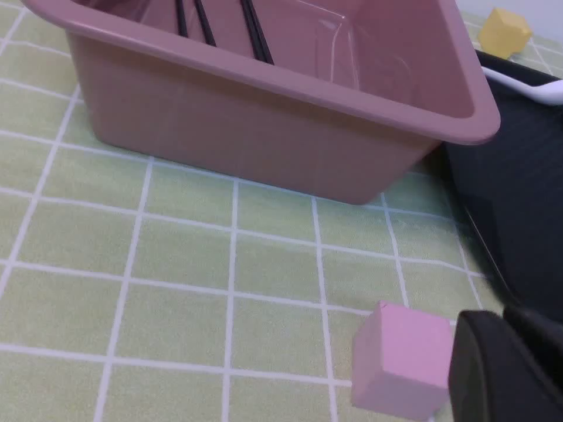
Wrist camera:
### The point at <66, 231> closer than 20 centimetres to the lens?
No.

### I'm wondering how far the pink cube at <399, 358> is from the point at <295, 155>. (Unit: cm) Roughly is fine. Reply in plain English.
The actual distance between the point at <295, 155> and the pink cube at <399, 358> is close to 12 centimetres.

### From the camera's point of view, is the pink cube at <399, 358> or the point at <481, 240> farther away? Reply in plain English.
Between the point at <481, 240> and the pink cube at <399, 358>, the greater distance from the camera belongs to the point at <481, 240>.

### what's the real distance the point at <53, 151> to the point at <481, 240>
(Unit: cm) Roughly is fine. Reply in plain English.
As the crow flies, the point at <53, 151> to the point at <481, 240> is 24 centimetres.

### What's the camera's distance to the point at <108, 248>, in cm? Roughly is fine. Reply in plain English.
Relative to the camera, the point at <108, 248> sits at a depth of 25 centimetres.

